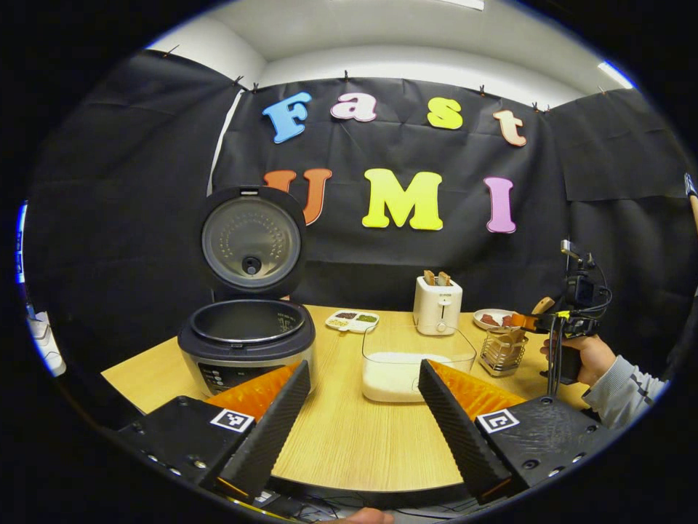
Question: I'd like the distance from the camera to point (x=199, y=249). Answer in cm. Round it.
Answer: approx. 38 centimetres

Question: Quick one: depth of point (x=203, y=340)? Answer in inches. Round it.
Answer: approx. 10 inches

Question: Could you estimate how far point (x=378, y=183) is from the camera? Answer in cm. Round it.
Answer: approx. 92 centimetres

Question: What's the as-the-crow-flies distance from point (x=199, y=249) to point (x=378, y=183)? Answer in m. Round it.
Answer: approx. 0.76 metres

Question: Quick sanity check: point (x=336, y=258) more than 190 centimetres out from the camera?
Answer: nope

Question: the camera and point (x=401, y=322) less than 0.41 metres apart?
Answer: nope

